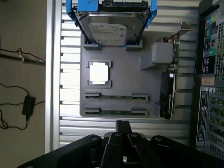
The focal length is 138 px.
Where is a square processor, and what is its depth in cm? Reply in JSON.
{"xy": [98, 73], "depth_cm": 31.8}
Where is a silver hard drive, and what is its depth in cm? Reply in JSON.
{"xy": [109, 31], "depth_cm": 23.8}
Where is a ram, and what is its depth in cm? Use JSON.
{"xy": [115, 111], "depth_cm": 33.4}
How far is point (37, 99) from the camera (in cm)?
117.7
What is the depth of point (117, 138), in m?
0.106
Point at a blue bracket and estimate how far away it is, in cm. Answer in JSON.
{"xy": [84, 5], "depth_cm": 17.5}
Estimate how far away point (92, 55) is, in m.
0.330
